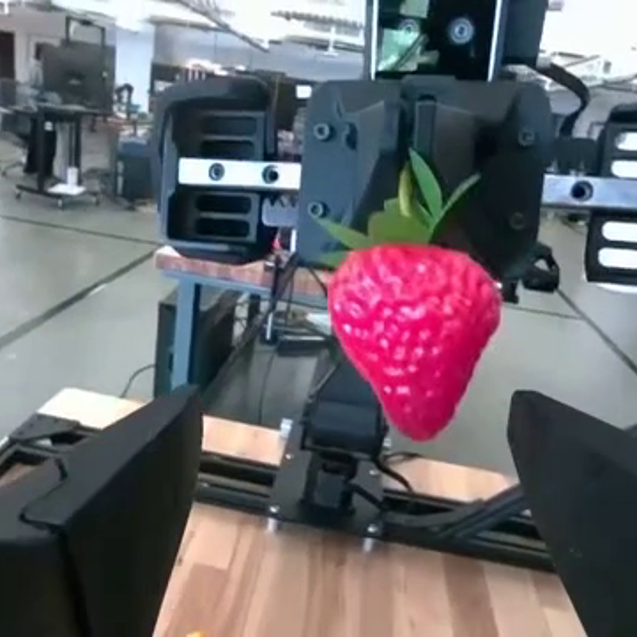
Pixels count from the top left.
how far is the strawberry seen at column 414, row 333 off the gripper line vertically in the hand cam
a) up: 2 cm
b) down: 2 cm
a) up: 2 cm
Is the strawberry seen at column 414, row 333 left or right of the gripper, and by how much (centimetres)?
Right: 1 cm.
